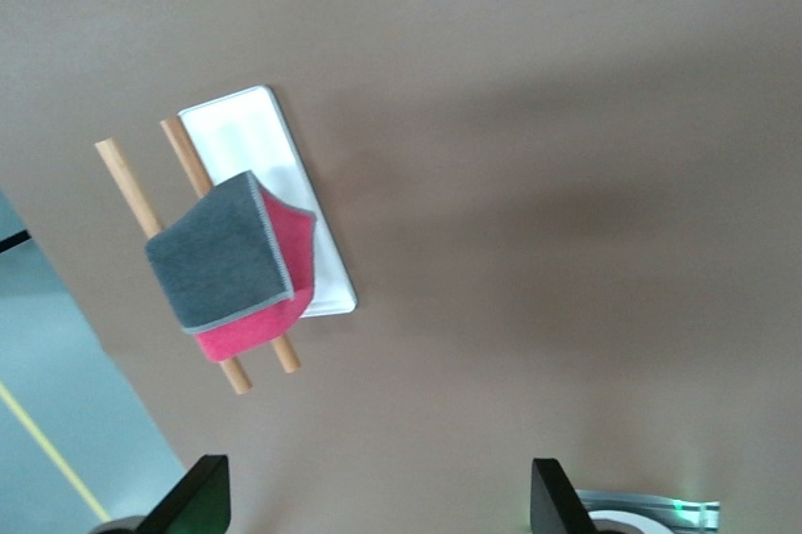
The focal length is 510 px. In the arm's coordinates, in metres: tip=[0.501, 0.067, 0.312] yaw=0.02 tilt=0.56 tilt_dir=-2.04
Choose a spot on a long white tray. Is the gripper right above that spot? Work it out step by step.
Long white tray: at (244, 143)
Where the gripper would land: (509, 147)
Gap right in the image ≈ -0.245 m
Gap up in the image ≈ -0.013 m
Image right, in the arm's axes = (cos(yaw), sin(yaw)) = (cos(0.02), sin(0.02)) = (1.000, 0.020)
Image up, in the arm's axes = (-sin(yaw), cos(yaw)) = (-0.020, 1.000)
Move = gap right × image right + gap up × image up = -0.245 × (1.000, 0.020) + (-0.013) × (-0.020, 1.000) = (-0.245, -0.018) m
Target = tip + move = (0.501, 0.067) + (-0.245, -0.018) = (0.256, 0.049) m
Distance to move = √((-0.245)² + (-0.018)²) = 0.246 m
Lined up (within 0.02 m)? 0.246 ≥ 0.02, so no
